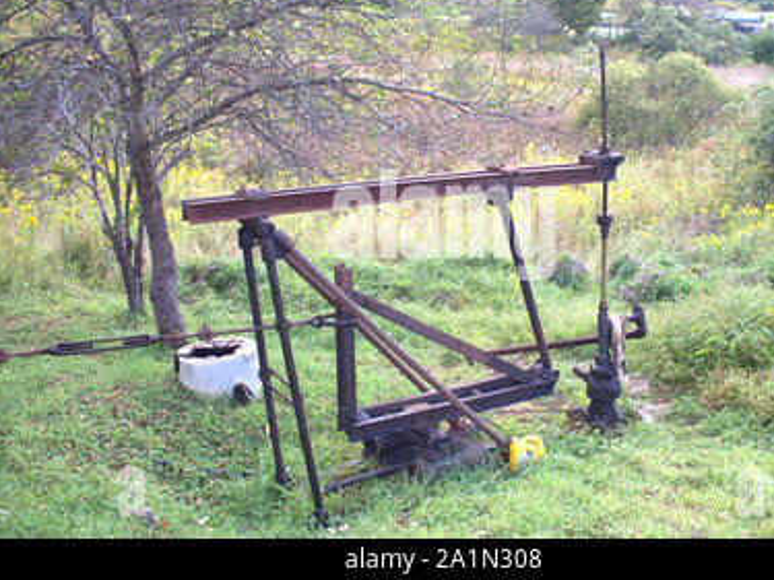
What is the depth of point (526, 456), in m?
4.141
